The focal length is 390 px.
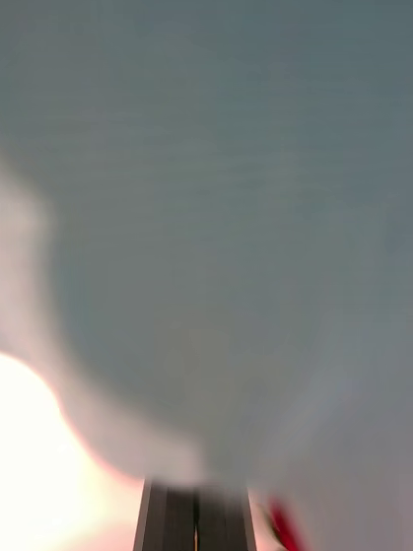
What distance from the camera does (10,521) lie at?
0.802ft

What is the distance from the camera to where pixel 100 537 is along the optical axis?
25.8 cm

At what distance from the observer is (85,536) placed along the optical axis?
255 mm

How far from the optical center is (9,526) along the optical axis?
244mm

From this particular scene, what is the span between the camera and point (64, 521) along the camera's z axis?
253mm

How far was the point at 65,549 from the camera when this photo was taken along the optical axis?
0.828 feet

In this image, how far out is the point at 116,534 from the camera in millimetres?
260
